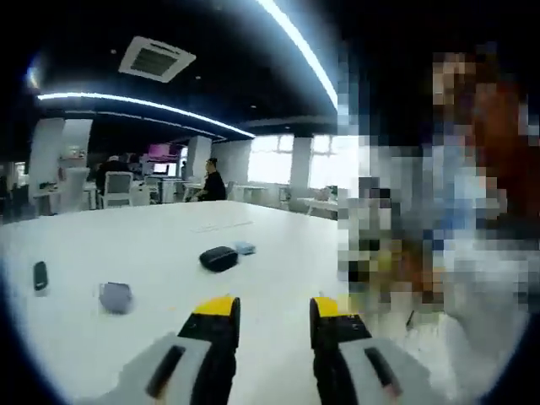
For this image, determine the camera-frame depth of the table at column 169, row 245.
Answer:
408 millimeters
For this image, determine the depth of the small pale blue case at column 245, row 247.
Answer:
428 millimeters
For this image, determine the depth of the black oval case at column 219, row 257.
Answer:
339 millimeters
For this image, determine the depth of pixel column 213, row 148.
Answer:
5975 millimeters
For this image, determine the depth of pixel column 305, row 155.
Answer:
4820 millimeters
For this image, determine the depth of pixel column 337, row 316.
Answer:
78 millimeters
